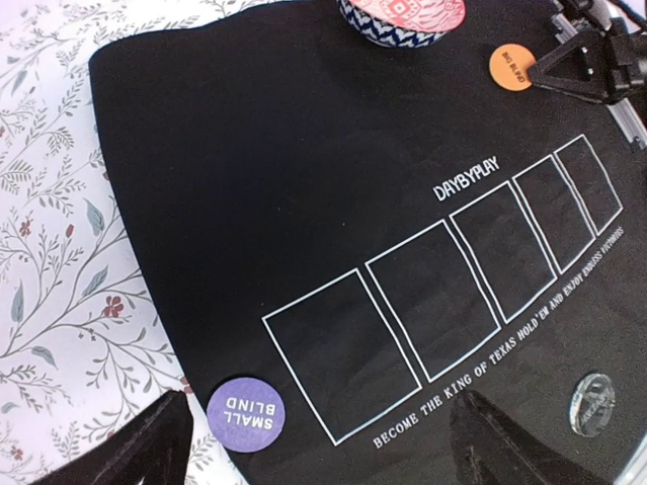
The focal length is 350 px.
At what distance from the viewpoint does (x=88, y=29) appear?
245 millimetres

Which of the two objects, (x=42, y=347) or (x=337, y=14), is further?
(x=337, y=14)

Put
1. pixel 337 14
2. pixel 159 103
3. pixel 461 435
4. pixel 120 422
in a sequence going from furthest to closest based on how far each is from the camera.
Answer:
pixel 337 14 > pixel 159 103 > pixel 120 422 > pixel 461 435

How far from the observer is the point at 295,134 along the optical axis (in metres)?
0.242

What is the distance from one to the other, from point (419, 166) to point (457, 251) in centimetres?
7.0

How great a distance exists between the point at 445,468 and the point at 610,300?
228mm

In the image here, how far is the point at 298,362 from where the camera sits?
206 millimetres

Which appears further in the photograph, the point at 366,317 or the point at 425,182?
the point at 425,182

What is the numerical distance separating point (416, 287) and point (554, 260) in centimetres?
13.9

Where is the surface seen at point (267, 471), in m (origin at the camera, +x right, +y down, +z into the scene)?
(-0.034, 0.143, 0.182)

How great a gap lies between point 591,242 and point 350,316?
0.826 feet

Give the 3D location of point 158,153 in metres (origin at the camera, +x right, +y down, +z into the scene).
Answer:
(-0.115, -0.062, 0.216)

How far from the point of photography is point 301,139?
0.793 ft

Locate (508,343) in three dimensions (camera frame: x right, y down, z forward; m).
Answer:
(0.142, 0.078, 0.232)

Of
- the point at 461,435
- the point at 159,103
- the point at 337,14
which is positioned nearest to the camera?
the point at 461,435

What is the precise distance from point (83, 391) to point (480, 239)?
1.024 feet

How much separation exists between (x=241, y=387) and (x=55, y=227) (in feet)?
0.597

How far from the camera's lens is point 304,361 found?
0.207m

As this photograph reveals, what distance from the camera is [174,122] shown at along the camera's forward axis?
0.225 metres

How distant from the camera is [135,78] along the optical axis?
220 mm

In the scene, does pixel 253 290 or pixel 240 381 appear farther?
pixel 253 290

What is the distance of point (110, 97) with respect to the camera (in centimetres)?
21.2

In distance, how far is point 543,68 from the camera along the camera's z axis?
0.819 ft
